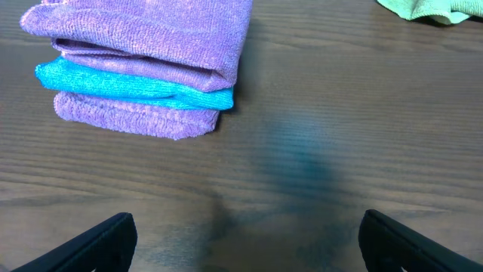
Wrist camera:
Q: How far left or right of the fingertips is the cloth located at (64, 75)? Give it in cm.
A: 14.0 centimetres to the left
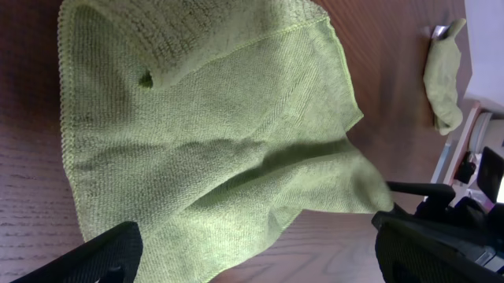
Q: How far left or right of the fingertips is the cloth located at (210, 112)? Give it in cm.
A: 2.9 centimetres to the left
